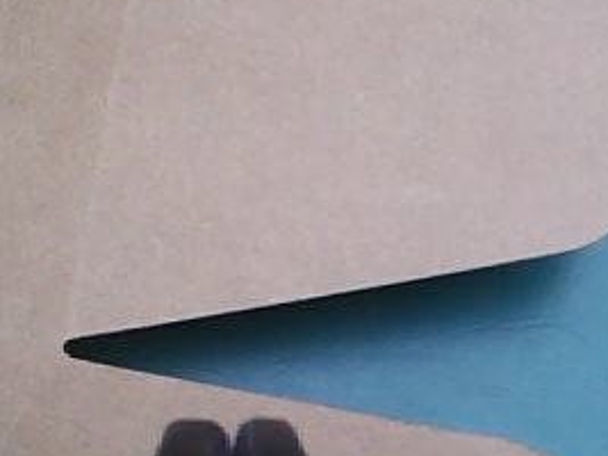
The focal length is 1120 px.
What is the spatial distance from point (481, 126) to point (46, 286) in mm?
82

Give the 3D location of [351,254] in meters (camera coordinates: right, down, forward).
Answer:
(0.008, 0.005, 0.196)

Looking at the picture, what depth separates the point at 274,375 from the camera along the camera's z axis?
21.4 cm

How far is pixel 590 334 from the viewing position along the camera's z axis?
0.22 meters

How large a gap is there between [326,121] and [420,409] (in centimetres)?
5.7

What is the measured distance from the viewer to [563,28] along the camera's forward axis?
0.694 ft

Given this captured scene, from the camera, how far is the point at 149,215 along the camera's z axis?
196 millimetres

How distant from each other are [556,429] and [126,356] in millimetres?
81

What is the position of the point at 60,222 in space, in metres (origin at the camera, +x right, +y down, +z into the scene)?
(-0.043, -0.001, 0.195)

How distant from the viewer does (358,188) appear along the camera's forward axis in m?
0.20

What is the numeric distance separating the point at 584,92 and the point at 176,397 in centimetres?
9.2

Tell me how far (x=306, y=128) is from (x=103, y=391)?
0.193 feet

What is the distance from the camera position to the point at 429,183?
20.1 cm

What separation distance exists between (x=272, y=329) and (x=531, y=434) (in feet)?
0.17

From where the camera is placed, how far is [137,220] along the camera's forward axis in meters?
0.20

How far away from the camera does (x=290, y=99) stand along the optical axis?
204 millimetres

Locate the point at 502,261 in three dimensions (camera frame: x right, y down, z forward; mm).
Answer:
(34, 6, 199)

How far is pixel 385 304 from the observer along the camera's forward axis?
0.719 feet
